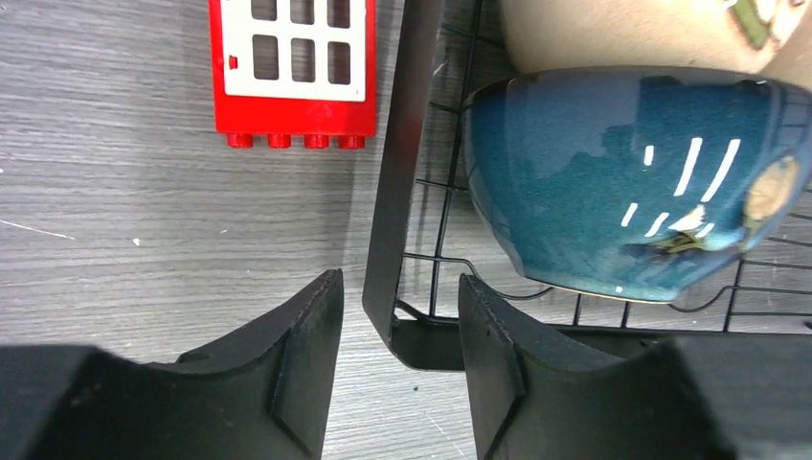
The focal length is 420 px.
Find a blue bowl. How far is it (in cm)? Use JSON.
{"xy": [638, 165], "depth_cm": 11.4}
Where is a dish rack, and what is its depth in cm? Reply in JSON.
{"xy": [432, 243], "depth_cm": 22.6}
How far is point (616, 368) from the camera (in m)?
0.041
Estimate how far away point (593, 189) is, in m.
0.122
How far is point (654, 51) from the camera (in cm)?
12.6
